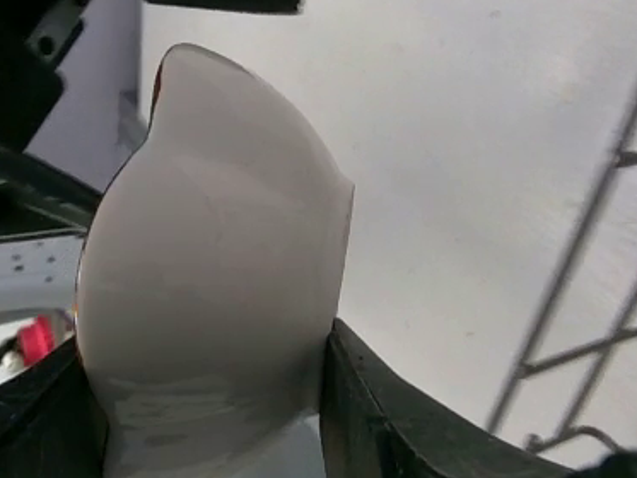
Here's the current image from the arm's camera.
Question: Guess how far the pale underside at pixel (212,268) is from the lens.
Answer: 4.7 in.

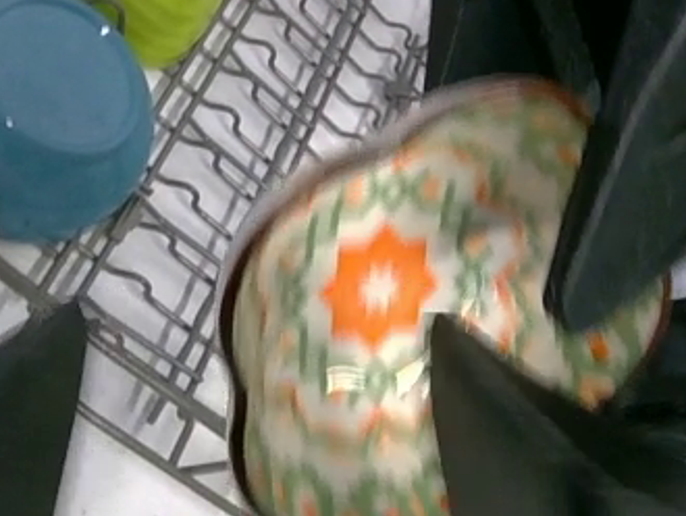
Question: Guess how far pixel (655,109) is from the lens.
Answer: 6.0 in.

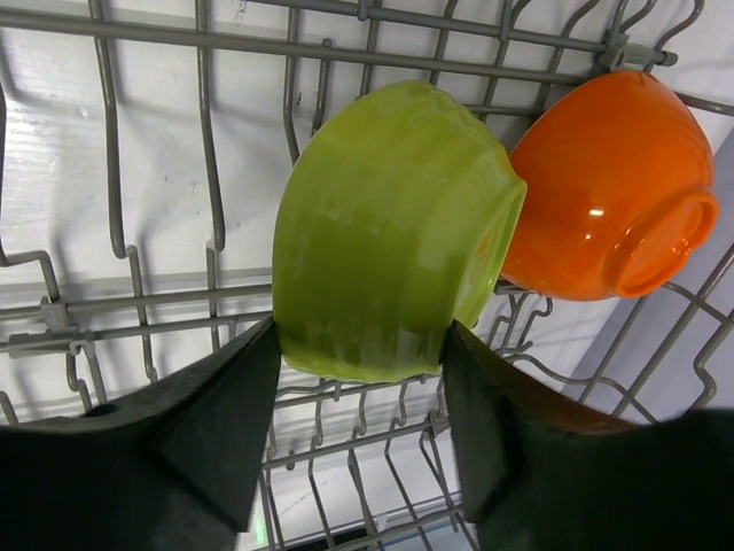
Question: Guess how far the green underside at pixel (389,231) is from the lens.
Answer: 4.6 in.

